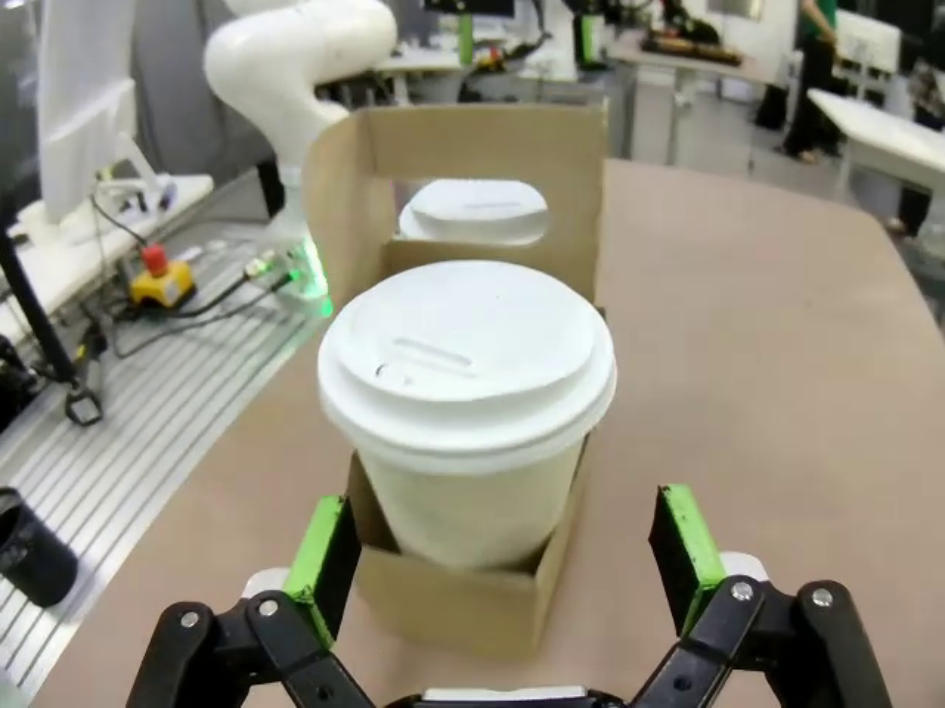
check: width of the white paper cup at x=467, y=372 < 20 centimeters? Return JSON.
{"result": true}
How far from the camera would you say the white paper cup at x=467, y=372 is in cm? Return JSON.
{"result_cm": 13.4}
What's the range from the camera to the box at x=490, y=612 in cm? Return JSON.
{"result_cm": 20.1}
